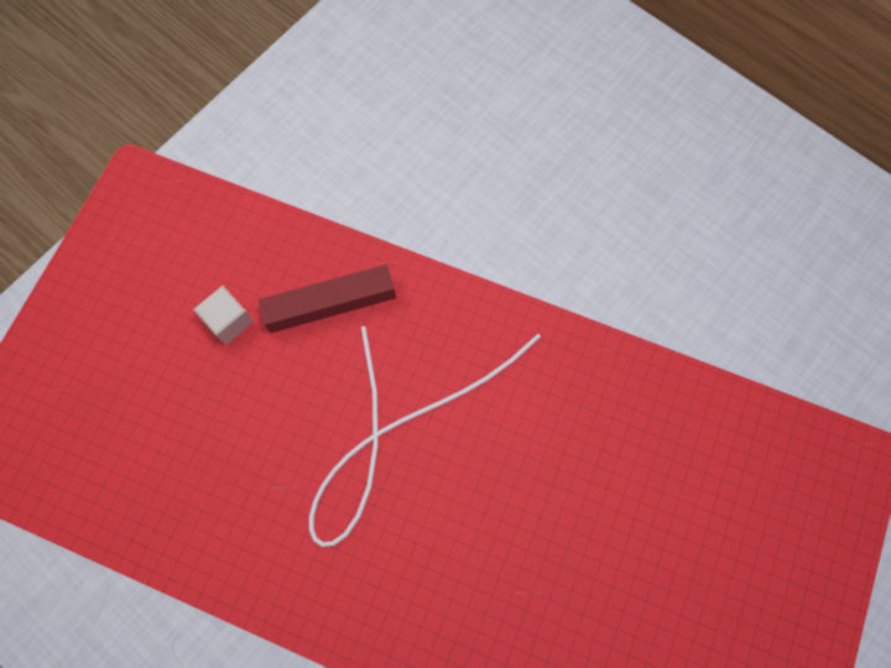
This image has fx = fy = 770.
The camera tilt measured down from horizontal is 73°.
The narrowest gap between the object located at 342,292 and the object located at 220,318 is 1.0 centimeters.
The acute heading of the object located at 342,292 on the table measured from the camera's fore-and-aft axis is 75°.
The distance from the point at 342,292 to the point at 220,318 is 9.2 centimeters.
